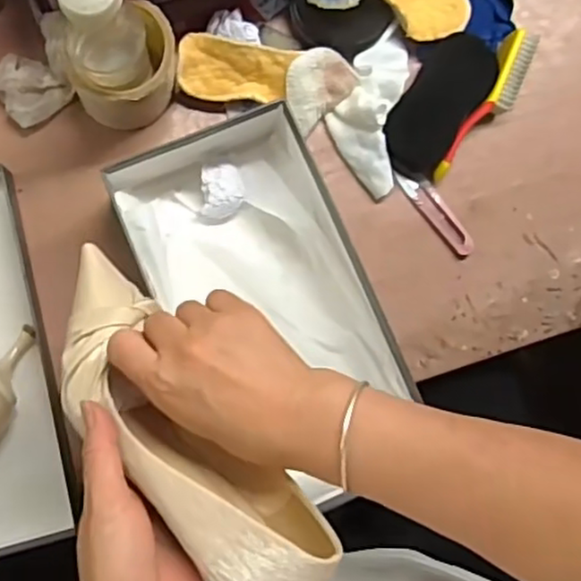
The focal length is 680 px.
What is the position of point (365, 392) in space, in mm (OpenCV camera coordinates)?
(38, 52, 372)

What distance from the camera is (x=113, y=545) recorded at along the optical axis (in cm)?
34.7

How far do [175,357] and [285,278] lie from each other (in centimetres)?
22.7

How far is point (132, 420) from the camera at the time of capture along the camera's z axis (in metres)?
0.424

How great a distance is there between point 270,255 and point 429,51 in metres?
0.238

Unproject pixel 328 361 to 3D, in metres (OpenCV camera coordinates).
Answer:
(0.029, 0.055, 0.577)

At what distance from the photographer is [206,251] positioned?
57.7 cm

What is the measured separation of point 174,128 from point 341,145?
152 millimetres

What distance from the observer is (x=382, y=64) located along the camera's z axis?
1.984ft

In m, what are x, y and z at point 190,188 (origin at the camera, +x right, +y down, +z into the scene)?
(-0.089, -0.091, 0.588)

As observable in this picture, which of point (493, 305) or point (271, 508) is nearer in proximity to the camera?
point (271, 508)

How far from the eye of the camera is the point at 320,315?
0.583 metres

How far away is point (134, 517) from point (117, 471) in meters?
0.025

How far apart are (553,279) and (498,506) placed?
0.353 meters

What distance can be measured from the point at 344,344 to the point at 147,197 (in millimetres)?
208

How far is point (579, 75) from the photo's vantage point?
651mm

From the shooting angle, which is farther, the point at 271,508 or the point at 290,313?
the point at 290,313

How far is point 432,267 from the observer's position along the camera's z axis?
24.75 inches

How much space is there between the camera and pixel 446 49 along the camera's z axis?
60.7cm

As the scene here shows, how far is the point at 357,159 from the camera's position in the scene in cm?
61.2
